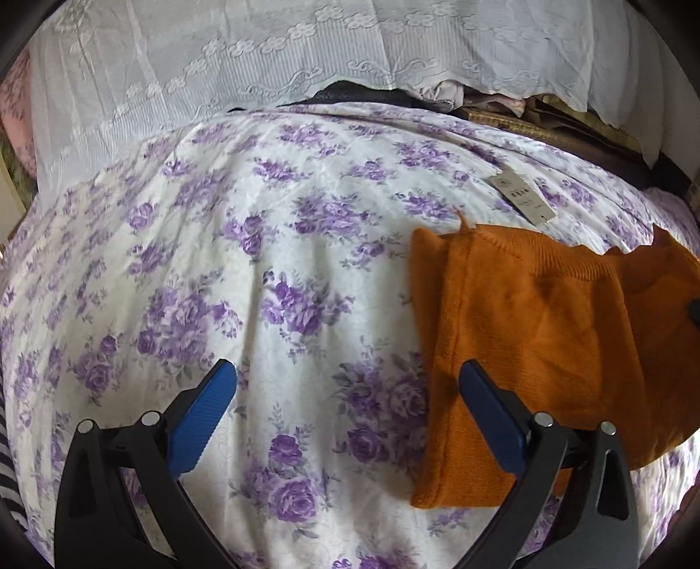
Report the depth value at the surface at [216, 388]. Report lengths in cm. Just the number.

9.3

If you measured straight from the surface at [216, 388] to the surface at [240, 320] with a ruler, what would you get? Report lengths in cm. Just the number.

6.4

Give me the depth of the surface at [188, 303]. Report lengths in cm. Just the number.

15.4

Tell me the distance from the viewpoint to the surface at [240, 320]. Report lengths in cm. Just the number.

15.2

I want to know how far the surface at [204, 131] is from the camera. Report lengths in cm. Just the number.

33.9

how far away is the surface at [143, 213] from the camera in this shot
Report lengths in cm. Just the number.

22.5

